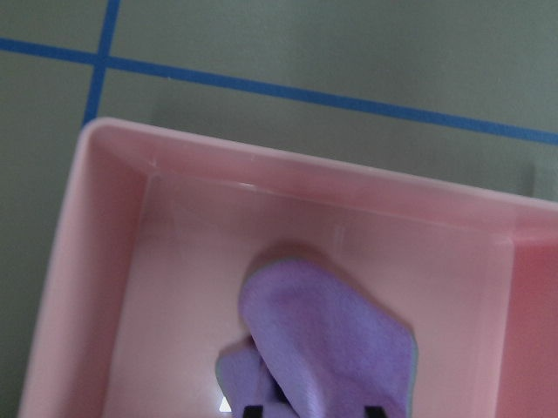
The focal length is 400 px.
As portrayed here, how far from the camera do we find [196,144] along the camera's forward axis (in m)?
0.230

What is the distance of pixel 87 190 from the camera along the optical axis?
229 millimetres

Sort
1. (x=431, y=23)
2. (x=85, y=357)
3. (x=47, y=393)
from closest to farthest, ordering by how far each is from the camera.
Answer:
1. (x=47, y=393)
2. (x=85, y=357)
3. (x=431, y=23)

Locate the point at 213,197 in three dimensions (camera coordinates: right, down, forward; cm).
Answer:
(-5.4, -0.8, 32.5)

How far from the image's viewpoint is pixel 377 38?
34.5cm

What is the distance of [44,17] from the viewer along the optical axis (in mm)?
334

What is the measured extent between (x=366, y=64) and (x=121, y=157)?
0.700ft

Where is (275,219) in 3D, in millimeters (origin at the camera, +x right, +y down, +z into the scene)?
(-4, 10, 327)

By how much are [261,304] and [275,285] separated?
1.7 centimetres

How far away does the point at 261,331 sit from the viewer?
0.875 feet

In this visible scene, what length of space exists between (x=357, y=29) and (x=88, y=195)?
0.837ft

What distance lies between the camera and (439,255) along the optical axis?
32.8cm

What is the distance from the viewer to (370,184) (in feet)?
0.834

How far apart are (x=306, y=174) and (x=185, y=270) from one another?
13.2 centimetres

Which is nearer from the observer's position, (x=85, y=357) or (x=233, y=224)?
(x=85, y=357)

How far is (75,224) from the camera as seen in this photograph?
22.2cm

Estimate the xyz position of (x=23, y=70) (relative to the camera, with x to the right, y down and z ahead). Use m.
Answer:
(-0.211, -0.113, 0.330)

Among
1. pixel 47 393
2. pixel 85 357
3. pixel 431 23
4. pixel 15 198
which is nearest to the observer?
pixel 47 393

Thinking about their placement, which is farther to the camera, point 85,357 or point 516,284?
point 516,284

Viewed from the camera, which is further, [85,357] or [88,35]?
[88,35]

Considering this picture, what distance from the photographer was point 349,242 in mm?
328

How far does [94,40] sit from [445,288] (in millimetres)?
354

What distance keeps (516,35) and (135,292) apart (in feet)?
1.269
